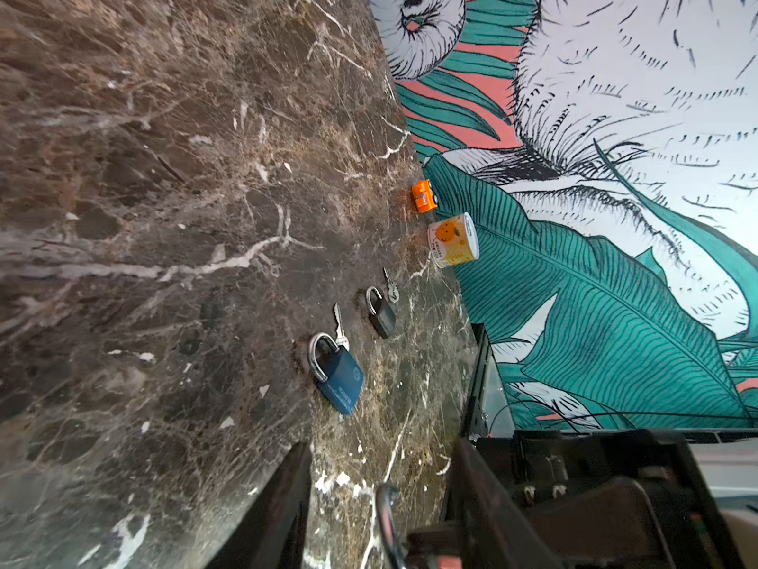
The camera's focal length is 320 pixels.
Current distance from fingertips to the padlock shackle at column 319, row 336? Use centimetres. Digits only. Answer: 15.3
